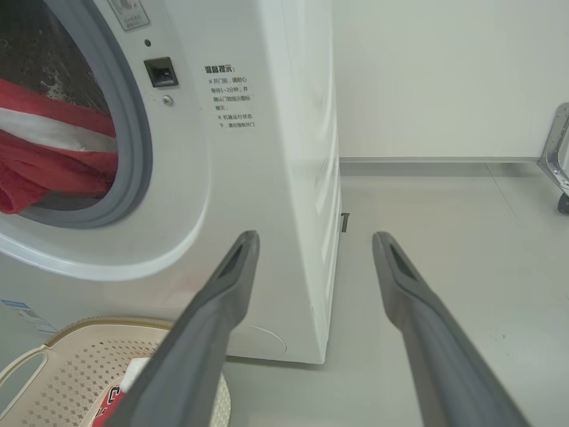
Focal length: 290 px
<question>From where the camera sits, does point column 309, row 284 lie nearer than the castor seen at column 568, row 201?</question>
<answer>yep</answer>
<question>Which of the basket seen at column 96, row 325 and point column 162, row 99 is at the front, depth-wise?</question>
<answer>point column 162, row 99</answer>
<question>how far is point column 124, row 128 from the basket seen at column 96, row 325 in real life
Use cm. Round it. Don't use digits.</question>
<answer>thirty-two centimetres</answer>
<question>Estimate the camera's range to point column 124, row 128. Use cm. Round it. Don't use digits.</question>
<answer>twenty-seven centimetres</answer>
